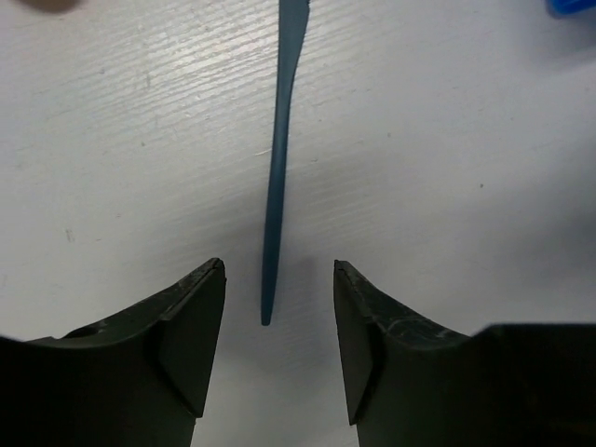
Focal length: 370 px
Of the two, the point at (315,349) and the dark blue utensil at (277,168), which one is farther back?
Options: the point at (315,349) | the dark blue utensil at (277,168)
Answer:
the point at (315,349)
Could you tell me how far apart the point at (267,64) and the dark blue utensil at (277,168) really are?
Options: 4 inches | 1 inch | 2 inches
Answer:
2 inches
Depth reading at the point at (267,64)?
Options: 2 inches | 4 inches | 11 inches | 7 inches
Answer:
7 inches
